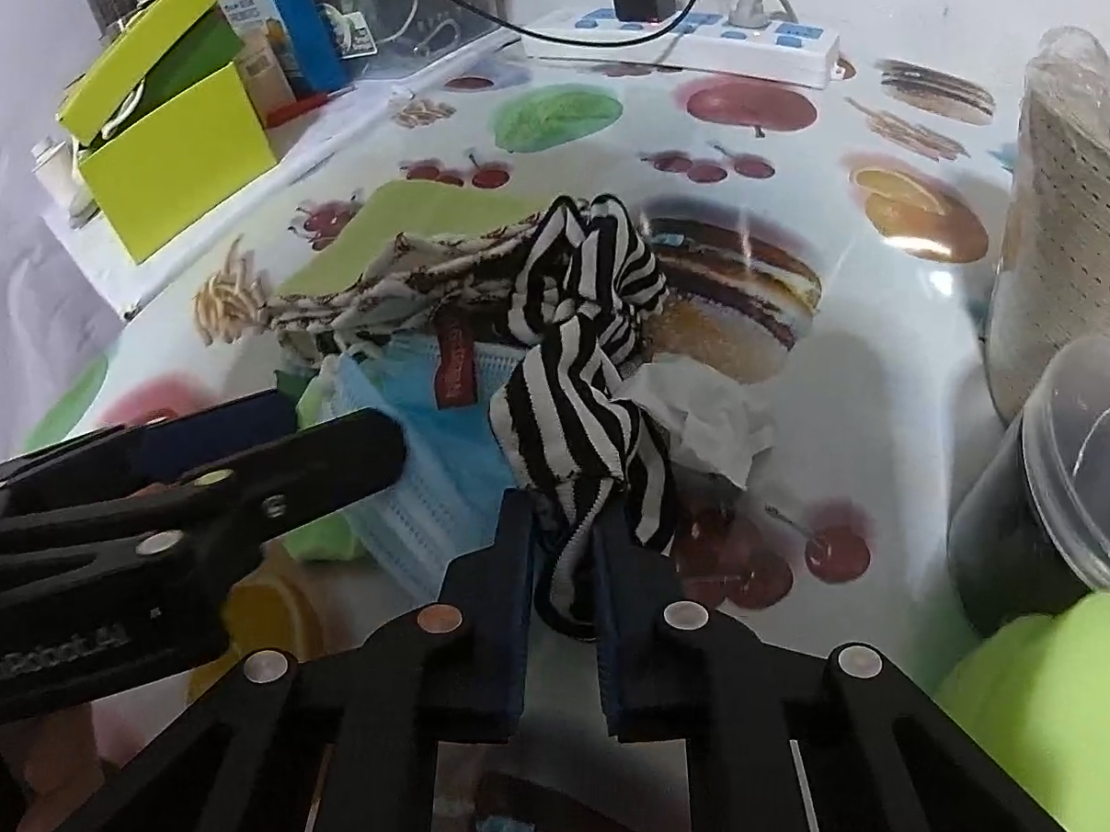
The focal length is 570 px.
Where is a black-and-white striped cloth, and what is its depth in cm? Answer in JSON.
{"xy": [589, 281], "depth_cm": 15.5}
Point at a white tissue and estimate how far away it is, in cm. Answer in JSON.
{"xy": [717, 422], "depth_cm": 13.8}
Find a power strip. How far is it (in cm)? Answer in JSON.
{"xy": [794, 52], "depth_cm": 31.4}
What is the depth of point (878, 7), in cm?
33.8
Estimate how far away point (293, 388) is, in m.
0.21
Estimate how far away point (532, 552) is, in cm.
10.1
